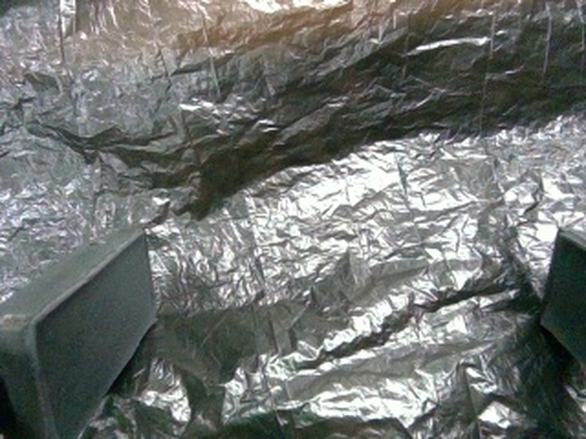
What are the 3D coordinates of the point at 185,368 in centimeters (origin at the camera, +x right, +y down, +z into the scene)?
(-2.6, 3.6, 9.7)

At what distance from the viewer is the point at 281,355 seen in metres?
0.105

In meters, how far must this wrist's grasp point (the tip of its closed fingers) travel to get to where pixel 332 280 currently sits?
0.011

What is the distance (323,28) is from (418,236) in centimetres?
7.7

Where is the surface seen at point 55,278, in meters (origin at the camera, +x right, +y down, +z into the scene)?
(-0.039, 0.010, 0.066)

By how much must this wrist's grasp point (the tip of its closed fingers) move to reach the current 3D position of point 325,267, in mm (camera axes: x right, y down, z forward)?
(-5, 7, 2)

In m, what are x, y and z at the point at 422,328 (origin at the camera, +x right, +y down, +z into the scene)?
(0.035, 0.030, 0.107)

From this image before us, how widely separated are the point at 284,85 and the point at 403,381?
0.312ft

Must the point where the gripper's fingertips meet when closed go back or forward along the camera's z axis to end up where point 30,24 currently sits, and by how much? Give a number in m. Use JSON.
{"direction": "forward", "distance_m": 0.028}

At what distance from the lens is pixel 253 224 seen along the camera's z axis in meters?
0.119

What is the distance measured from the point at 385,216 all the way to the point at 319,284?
0.029m

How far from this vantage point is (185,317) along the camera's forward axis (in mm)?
111

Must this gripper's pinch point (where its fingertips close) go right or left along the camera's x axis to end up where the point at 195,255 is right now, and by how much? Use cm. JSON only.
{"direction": "left", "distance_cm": 4.2}

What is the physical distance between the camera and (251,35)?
5.27 inches

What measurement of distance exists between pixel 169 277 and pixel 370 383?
61 mm

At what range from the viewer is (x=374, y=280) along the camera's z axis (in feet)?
0.370

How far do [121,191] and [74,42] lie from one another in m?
0.059

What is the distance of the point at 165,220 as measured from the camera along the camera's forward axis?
0.121m

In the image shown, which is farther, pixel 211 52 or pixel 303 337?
pixel 211 52

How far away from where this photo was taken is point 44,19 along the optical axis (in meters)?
0.141

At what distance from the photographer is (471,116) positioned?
12.5cm

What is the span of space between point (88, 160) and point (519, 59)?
142 millimetres

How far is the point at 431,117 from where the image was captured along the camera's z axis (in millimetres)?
125
